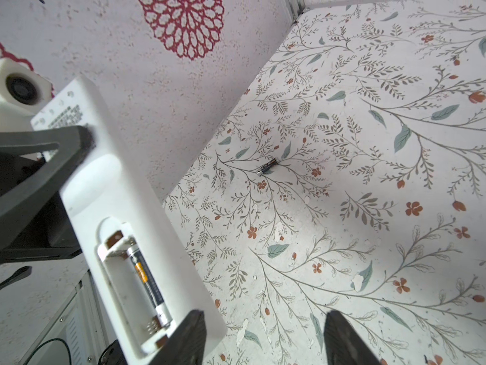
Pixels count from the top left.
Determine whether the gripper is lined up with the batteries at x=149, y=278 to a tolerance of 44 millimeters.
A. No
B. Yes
A. No
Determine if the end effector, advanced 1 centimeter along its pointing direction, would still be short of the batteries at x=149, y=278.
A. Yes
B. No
A. Yes
